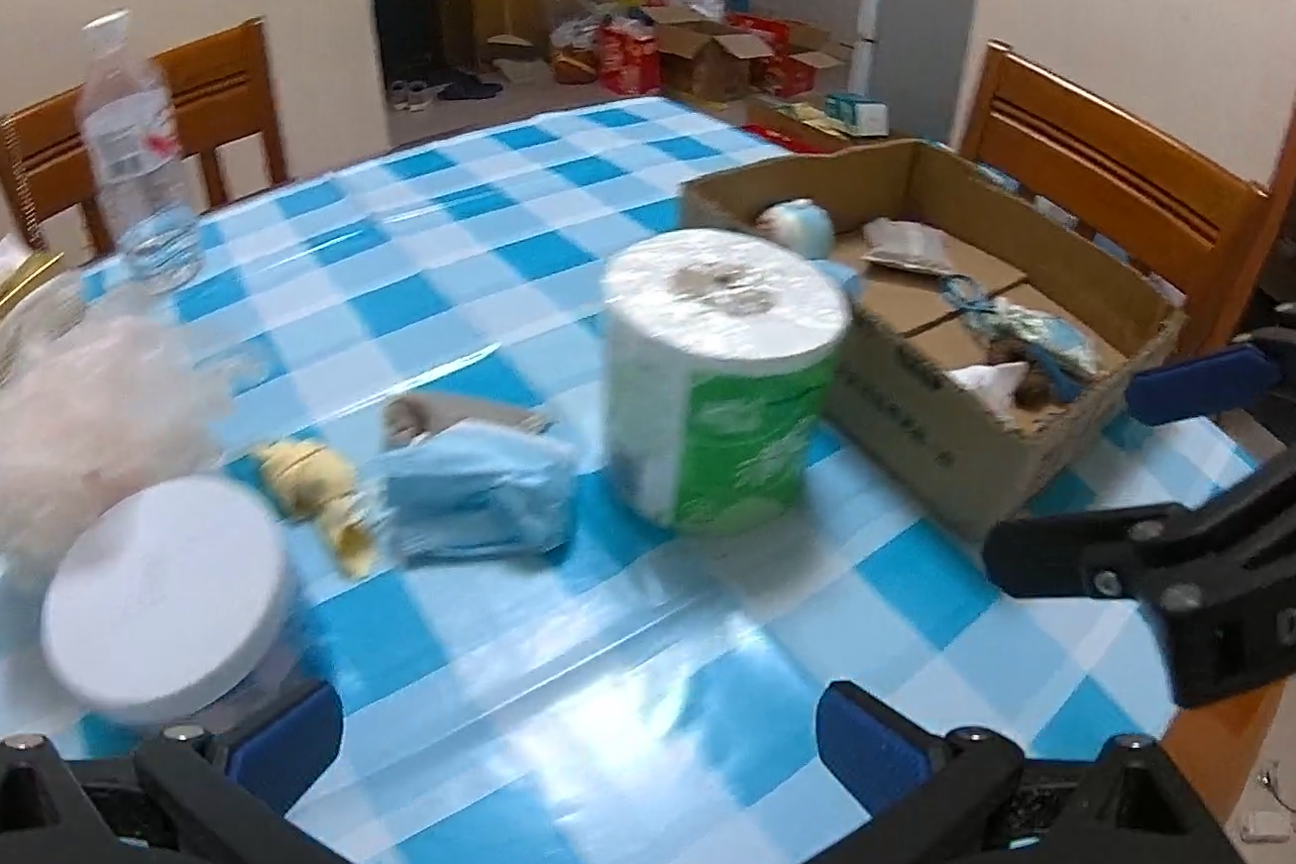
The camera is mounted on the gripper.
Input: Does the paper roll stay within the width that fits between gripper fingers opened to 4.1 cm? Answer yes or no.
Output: no
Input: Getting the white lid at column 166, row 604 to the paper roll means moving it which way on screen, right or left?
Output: right
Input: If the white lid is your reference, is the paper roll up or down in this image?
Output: up
